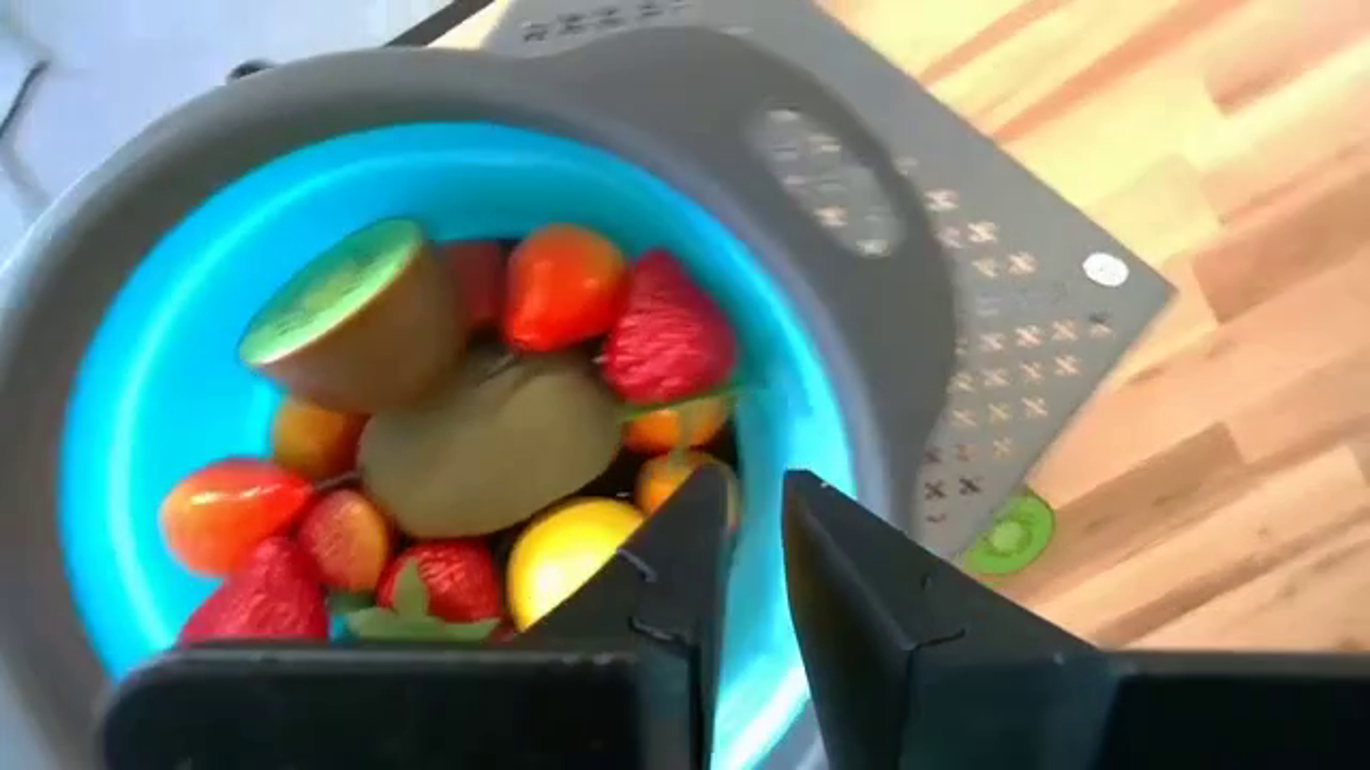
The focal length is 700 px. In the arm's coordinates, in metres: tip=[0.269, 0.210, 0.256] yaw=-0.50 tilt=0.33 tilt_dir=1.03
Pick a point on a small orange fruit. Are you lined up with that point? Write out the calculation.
Small orange fruit: at (688, 424)
Spot straight below the gripper: (722, 452)
Error right in the picture ≈ -0.010 m
Error up in the picture ≈ 0.008 m
Picture right, in the arm's axes = (cos(yaw), sin(yaw)) = (cos(-0.50), sin(-0.50)) = (0.878, -0.479)
Picture up, in the arm's axes = (-sin(yaw), cos(yaw)) = (0.479, 0.878)
Move = error right * picture right + error up * picture up = -0.010 * (0.878, -0.479) + 0.008 * (0.479, 0.878) = (-0.005, 0.012) m
Target = tip + move = (0.269, 0.210) + (-0.005, 0.012) = (0.264, 0.222) m
Distance to move = sqrt((-0.005)^2 + 0.012^2) = 0.013 m
Lined up (within 0.02 m)? 0.013 < 0.02, so yes
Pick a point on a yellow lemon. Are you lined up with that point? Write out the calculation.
Yellow lemon: at (579, 533)
Spot straight below the gripper: (722, 452)
Error right in the picture ≈ -0.039 m
Error up in the picture ≈ -0.019 m
Picture right, in the arm's axes = (cos(yaw), sin(yaw)) = (cos(-0.50), sin(-0.50)) = (0.878, -0.479)
Picture up, in the arm's axes = (-sin(yaw), cos(yaw)) = (0.479, 0.878)
Move = error right * picture right + error up * picture up = -0.039 * (0.878, -0.479) + (-0.019) * (0.479, 0.878) = (-0.043, 0.002) m
Target = tip + move = (0.269, 0.210) + (-0.043, 0.002) = (0.226, 0.212) m
Distance to move = sqrt((-0.043)^2 + 0.002^2) = 0.043 m
Lined up (within 0.02 m)? 0.043 >= 0.02, so no
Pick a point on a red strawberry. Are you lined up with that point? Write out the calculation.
Red strawberry: at (668, 360)
Spot straight below the gripper: (722, 452)
Error right in the picture ≈ -0.015 m
Error up in the picture ≈ 0.025 m
Picture right, in the arm's axes = (cos(yaw), sin(yaw)) = (cos(-0.50), sin(-0.50)) = (0.878, -0.479)
Picture up, in the arm's axes = (-sin(yaw), cos(yaw)) = (0.479, 0.878)
Move = error right * picture right + error up * picture up = -0.015 * (0.878, -0.479) + 0.025 * (0.479, 0.878) = (-0.001, 0.029) m
Target = tip + move = (0.269, 0.210) + (-0.001, 0.029) = (0.268, 0.239) m
Distance to move = sqrt((-0.001)^2 + 0.029^2) = 0.029 m
Lined up (within 0.02 m)? 0.029 >= 0.02, so no
